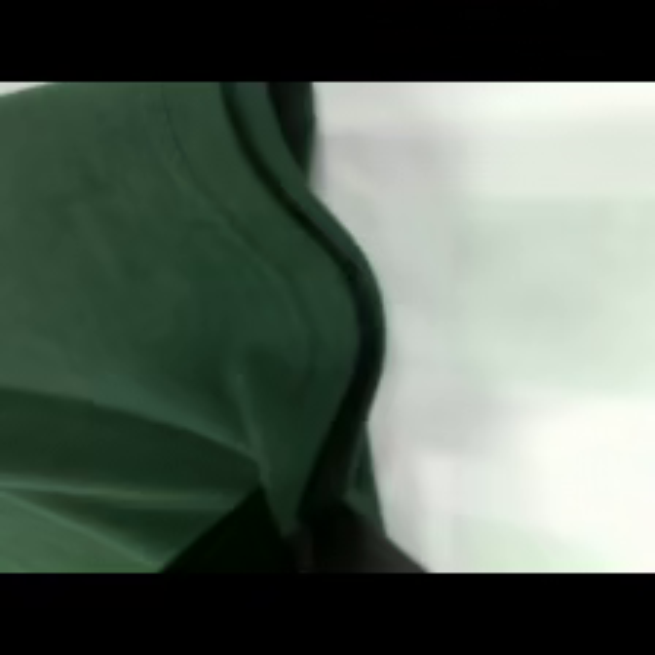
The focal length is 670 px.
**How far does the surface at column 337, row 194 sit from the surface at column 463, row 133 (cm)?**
3.0

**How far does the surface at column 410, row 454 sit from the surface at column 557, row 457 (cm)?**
3.6

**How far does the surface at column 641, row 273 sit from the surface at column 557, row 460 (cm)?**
5.1

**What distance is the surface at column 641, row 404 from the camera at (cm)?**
13.9

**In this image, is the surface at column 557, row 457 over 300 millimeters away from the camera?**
No.

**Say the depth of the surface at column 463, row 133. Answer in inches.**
4.9

